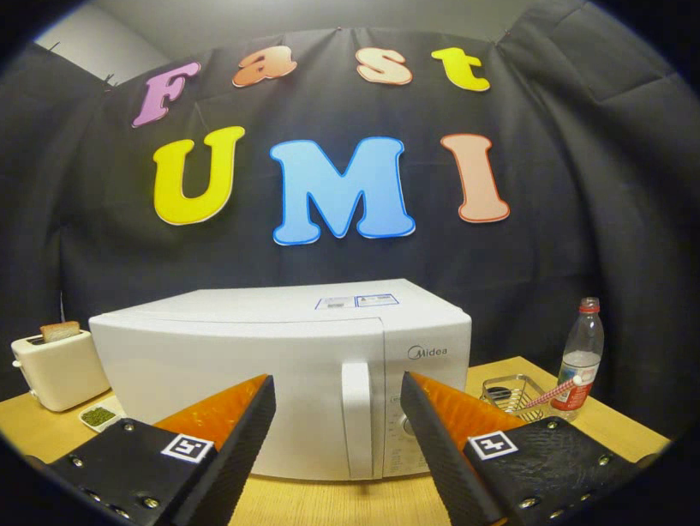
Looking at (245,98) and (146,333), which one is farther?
(245,98)

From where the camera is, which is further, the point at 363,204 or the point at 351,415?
the point at 363,204

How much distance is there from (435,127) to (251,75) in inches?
25.27

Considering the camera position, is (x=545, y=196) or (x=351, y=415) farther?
(x=545, y=196)

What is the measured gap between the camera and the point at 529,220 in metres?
0.660

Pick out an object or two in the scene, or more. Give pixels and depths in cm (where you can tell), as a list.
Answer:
- vertical door handle (356,419): 17.6 cm
- wooden table (334,513)
- plastic bottle (580,358)
- wire basket (510,395)
- cream toaster (58,368)
- white microwave (283,359): 19.8 cm

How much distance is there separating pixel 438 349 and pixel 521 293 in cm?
59.4

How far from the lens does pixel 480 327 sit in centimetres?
64.7

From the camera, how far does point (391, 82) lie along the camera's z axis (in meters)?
0.695

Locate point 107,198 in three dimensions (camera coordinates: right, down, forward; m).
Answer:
(-0.802, -0.250, 0.647)

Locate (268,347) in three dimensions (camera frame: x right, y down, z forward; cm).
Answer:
(-6.2, 7.4, 19.8)

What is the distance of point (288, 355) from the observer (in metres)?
0.198

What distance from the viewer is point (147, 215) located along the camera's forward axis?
0.658m

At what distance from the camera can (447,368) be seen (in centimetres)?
20.0

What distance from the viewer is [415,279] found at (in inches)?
26.18

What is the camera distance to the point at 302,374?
7.82 inches

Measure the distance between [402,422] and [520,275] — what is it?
0.620 meters

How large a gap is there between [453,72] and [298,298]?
975mm
